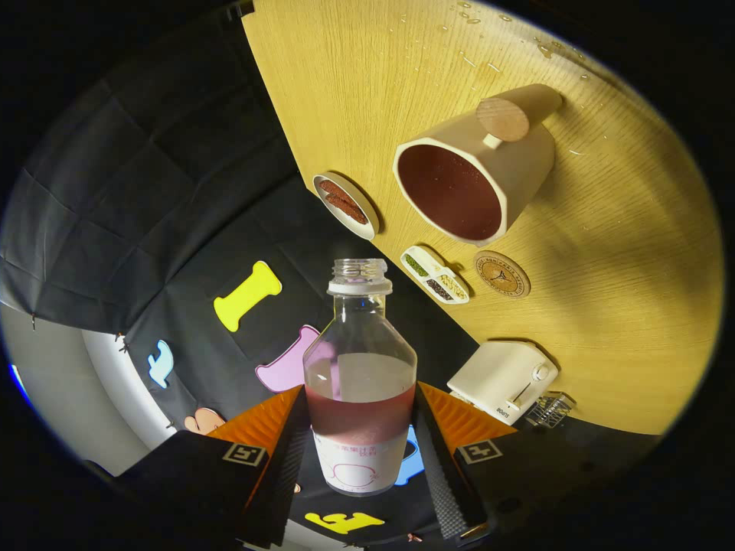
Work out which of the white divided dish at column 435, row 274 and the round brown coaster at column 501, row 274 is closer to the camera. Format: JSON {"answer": "round brown coaster"}
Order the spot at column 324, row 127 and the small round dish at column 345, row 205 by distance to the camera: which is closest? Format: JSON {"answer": "spot at column 324, row 127"}
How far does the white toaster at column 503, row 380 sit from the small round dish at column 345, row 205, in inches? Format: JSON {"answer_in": 21.5}
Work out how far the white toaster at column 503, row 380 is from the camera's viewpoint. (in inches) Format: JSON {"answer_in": 13.9}
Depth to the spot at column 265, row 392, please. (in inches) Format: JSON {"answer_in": 28.6}
